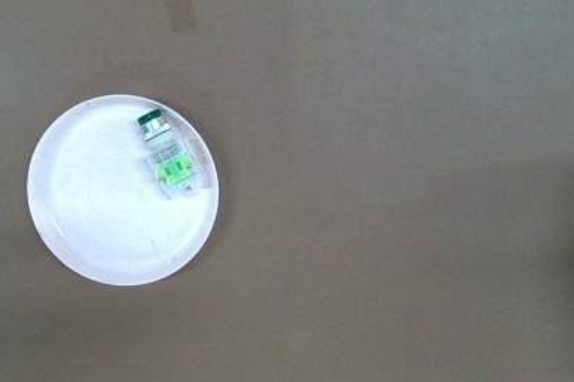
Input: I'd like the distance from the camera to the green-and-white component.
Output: 533 mm
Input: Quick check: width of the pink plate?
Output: 188 mm
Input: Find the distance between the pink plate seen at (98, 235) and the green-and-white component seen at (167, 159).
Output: 109 mm
